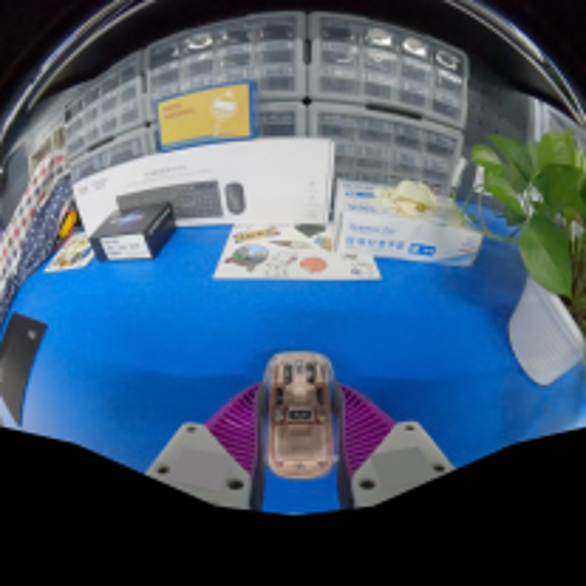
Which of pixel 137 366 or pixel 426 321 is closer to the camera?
pixel 137 366

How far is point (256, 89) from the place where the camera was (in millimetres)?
286

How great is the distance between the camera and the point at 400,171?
37.3cm

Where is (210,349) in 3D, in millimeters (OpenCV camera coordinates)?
(-81, 56, 230)

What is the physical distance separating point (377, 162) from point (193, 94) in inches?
12.55

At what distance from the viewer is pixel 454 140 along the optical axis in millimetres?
306

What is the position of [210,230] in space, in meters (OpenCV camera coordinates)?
(-0.138, -0.104, 0.392)

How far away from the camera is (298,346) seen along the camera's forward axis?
9.21 inches

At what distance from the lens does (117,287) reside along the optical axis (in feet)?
0.974

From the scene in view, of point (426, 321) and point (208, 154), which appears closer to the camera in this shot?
point (426, 321)

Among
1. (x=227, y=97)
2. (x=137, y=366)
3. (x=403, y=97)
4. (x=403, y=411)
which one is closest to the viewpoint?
(x=403, y=411)

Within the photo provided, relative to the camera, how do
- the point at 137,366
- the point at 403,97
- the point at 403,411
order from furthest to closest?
the point at 403,97, the point at 137,366, the point at 403,411

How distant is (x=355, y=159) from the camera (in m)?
0.368

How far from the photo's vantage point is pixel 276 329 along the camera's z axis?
248 mm

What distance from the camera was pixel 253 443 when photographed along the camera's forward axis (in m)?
0.090

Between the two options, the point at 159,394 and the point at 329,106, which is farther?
the point at 329,106

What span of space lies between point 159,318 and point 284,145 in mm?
277

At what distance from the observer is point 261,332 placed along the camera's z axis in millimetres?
246

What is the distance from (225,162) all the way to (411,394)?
14.71 inches

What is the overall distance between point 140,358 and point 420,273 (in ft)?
1.190

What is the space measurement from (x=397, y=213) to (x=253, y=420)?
29.0 centimetres

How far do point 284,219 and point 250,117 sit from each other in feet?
0.567

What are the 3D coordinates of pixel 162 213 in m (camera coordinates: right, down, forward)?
(-0.210, -0.127, 0.346)
